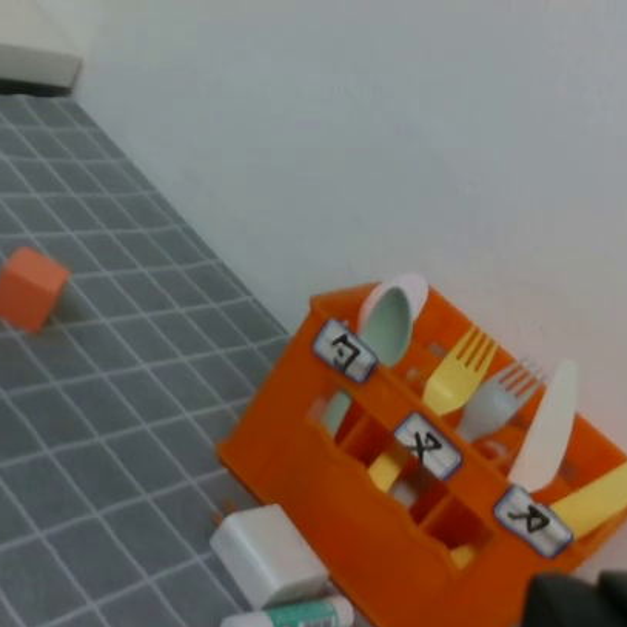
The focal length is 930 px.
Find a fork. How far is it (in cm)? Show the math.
Position in the image: (504, 393)
Endpoints: (483, 383), (513, 414)
Size in the image = √((513 − 483)² + (414 − 383)²) = 43 px
Real size ≈ 2.5 cm
Distance from the camera = focal length × real size / size in the image = 930 × 2.5 / 43 = 54.1 cm
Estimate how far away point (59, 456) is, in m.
0.537
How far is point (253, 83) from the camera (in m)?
0.782
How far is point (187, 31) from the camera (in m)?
0.816
